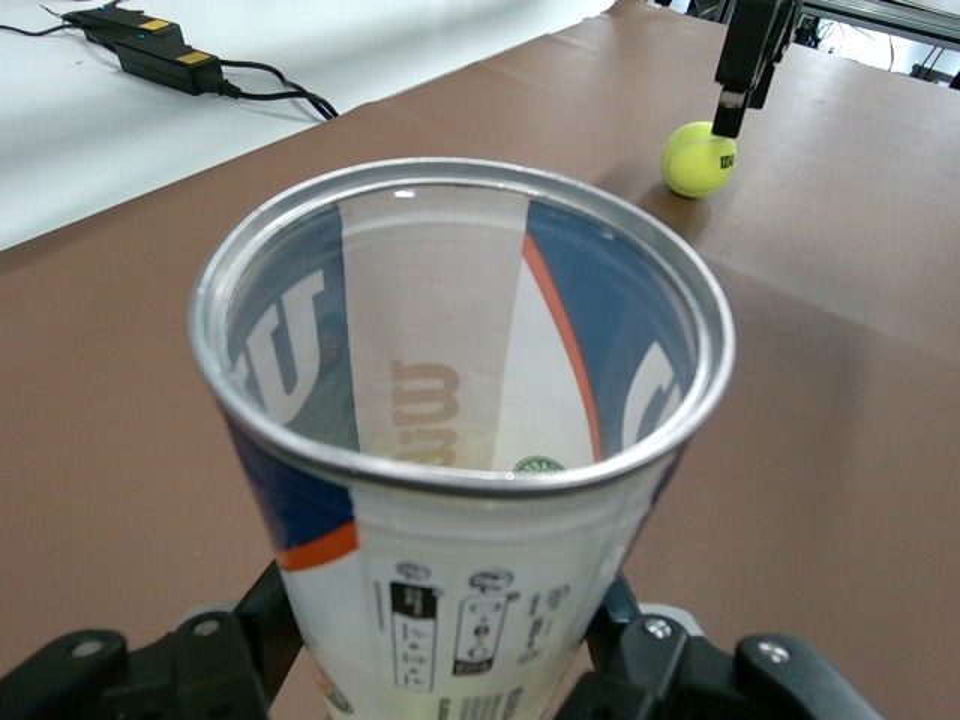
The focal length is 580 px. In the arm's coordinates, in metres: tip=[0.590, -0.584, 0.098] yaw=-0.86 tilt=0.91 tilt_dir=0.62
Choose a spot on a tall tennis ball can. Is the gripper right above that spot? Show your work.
Tall tennis ball can: pixel (465, 360)
Spot straight below the gripper: (434, 701)
Error right in the picture ~ 0.001 m
Error up in the picture ~ 0.038 m
Picture right, in the arm's axes = (cos(yaw), sin(yaw)) = (cos(-0.86), sin(-0.86)) = (0.652, -0.758)
Picture up, in the arm's axes = (-sin(yaw), cos(yaw)) = (0.758, 0.652)
Move = error right * picture right + error up * picture up = 0.001 * (0.652, -0.758) + 0.038 * (0.758, 0.652) = (0.029, 0.024) m
New position = tip + move = (0.590, -0.584) + (0.029, 0.024) = (0.619, -0.560) m
Length of the move = sqrt(0.029**2 + 0.024**2) = 0.038 m
Lined up (within 0.02 m)? 0.038 >= 0.02, so no
